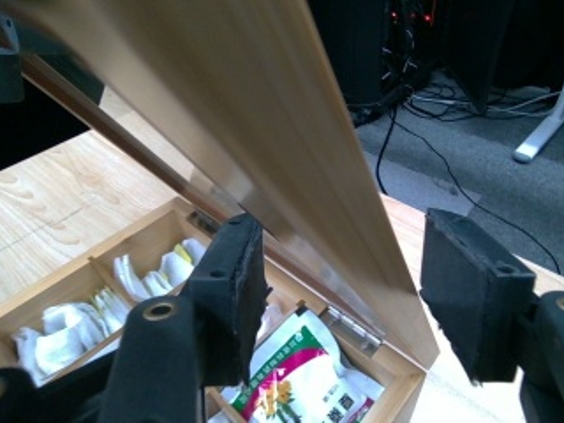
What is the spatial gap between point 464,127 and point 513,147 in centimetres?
22.3

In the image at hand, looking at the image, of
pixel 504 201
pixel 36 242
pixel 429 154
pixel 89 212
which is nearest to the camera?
pixel 36 242

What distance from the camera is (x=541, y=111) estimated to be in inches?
64.52

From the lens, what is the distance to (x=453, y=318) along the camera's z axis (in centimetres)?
8.3

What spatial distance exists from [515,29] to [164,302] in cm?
207.5

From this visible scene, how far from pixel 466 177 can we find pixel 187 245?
1335 millimetres

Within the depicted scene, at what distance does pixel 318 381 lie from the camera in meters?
0.212

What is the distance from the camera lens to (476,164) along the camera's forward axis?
1436 millimetres

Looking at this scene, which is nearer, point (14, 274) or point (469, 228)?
point (469, 228)

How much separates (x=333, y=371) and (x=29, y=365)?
0.181m

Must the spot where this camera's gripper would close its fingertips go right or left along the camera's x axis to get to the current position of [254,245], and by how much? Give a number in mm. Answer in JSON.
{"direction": "left", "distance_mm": 24}

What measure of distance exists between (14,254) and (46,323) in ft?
0.581

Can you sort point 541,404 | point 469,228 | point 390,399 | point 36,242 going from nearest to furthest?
point 541,404 → point 469,228 → point 390,399 → point 36,242

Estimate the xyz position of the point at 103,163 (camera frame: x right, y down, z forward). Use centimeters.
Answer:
(-22.7, -6.2, 50.8)

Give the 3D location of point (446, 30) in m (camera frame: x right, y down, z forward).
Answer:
(0.798, -0.874, 1.783)

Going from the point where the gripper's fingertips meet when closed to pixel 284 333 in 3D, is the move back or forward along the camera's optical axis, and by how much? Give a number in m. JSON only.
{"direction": "forward", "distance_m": 0.111}

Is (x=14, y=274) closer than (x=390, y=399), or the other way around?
(x=390, y=399)

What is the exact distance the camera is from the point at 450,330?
3.36 inches

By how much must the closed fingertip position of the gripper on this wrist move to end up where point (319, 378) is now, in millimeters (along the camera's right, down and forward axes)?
(3, 87, 102)

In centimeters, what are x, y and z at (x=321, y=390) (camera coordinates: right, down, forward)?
(2.2, 9.9, 21.0)

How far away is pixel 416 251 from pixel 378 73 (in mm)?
1387

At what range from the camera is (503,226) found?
47.21 inches

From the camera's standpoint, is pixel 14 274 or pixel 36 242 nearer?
pixel 14 274

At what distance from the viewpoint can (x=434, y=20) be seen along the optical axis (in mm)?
1831

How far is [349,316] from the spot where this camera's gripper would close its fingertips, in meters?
0.125

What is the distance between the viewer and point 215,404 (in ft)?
0.666

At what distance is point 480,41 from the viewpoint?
4.710ft
